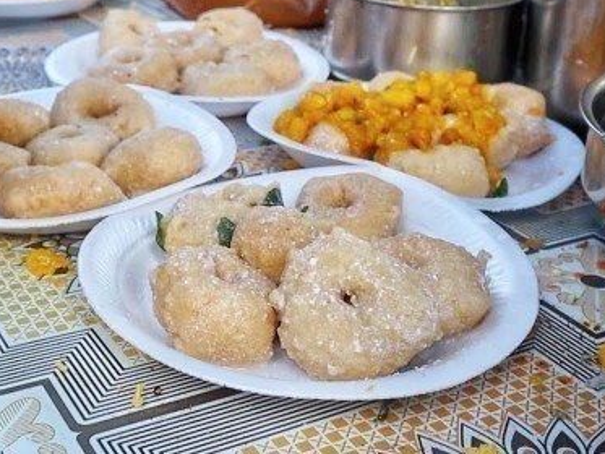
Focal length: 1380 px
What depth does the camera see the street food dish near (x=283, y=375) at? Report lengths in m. It's roughly 0.651 m from the lens.
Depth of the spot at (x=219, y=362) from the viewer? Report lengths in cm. Approximately 65.0 cm.
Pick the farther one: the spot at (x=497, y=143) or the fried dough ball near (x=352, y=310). I think the spot at (x=497, y=143).
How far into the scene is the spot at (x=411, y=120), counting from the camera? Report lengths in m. 0.857 m, roughly.
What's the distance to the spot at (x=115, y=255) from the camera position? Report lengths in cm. The camera is 72.6 cm from the spot at (x=115, y=255).
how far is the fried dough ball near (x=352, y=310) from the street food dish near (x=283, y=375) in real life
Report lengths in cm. 4.5 cm
